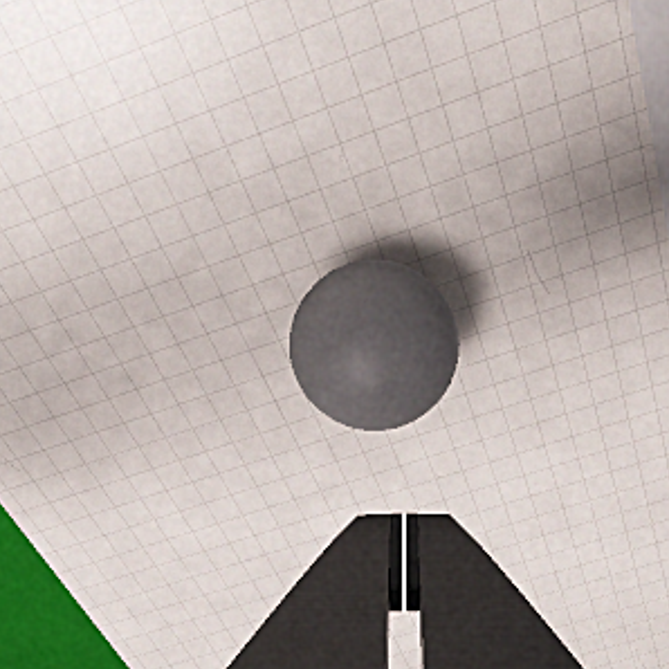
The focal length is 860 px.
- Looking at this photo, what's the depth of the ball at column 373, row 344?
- 26.1 centimeters
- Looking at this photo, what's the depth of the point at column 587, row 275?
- 30.8 centimeters
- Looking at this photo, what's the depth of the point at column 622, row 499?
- 35.2 centimeters
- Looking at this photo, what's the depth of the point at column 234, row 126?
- 28.7 centimeters
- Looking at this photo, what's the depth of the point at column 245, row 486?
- 35.0 centimeters
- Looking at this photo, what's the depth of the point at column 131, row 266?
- 30.8 centimeters
